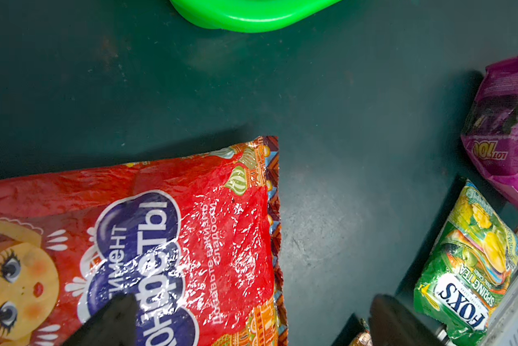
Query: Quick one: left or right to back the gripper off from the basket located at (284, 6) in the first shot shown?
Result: left
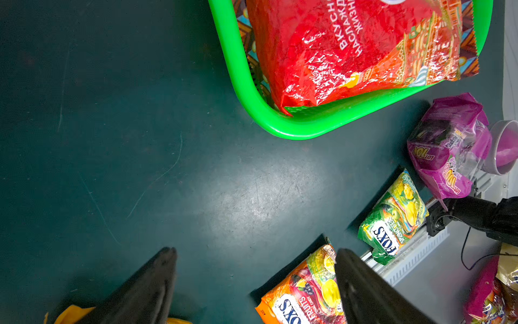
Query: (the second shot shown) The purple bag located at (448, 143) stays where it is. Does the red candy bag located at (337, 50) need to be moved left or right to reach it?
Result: right
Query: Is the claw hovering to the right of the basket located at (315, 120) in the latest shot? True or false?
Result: false
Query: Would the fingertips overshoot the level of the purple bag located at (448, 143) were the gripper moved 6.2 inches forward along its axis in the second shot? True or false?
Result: false
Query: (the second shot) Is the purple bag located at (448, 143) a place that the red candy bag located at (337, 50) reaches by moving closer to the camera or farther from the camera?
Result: farther
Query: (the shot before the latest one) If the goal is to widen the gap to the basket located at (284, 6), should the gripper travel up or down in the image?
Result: down
